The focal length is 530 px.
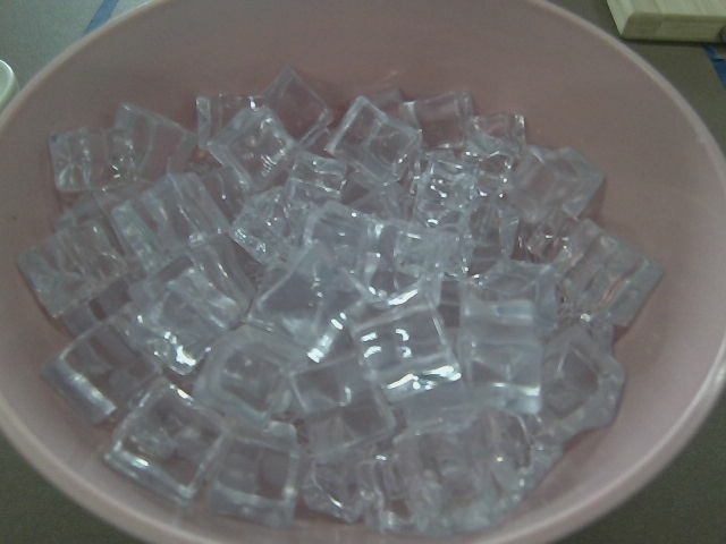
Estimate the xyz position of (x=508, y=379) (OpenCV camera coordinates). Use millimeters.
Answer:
(38, 27, 139)

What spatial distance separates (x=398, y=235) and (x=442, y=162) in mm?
40

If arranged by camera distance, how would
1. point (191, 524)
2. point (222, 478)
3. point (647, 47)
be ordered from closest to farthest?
point (191, 524) < point (222, 478) < point (647, 47)

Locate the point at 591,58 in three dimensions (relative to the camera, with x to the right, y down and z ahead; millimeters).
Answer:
(78, -75, 181)

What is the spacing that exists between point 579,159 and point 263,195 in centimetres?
11.5

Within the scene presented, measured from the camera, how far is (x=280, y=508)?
130 mm

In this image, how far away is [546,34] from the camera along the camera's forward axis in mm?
189

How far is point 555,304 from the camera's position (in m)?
0.16

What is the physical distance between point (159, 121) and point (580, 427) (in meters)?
0.16

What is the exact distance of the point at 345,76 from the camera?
0.22 m

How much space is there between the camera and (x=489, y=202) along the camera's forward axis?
18.9 centimetres

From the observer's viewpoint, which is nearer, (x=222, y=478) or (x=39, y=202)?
(x=222, y=478)

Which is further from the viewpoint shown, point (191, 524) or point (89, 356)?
point (89, 356)

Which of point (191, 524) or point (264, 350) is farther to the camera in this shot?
point (264, 350)

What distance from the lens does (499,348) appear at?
0.466ft

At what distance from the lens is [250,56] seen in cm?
20.7

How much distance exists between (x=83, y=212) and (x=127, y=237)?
0.02 m

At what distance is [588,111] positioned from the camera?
0.621ft

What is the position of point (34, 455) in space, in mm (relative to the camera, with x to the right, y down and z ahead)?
(-61, 33, 97)

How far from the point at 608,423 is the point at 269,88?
6.61 inches

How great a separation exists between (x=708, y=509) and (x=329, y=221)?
0.548 ft

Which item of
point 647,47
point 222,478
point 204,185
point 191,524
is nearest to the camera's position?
point 191,524

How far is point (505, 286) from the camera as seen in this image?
159 mm
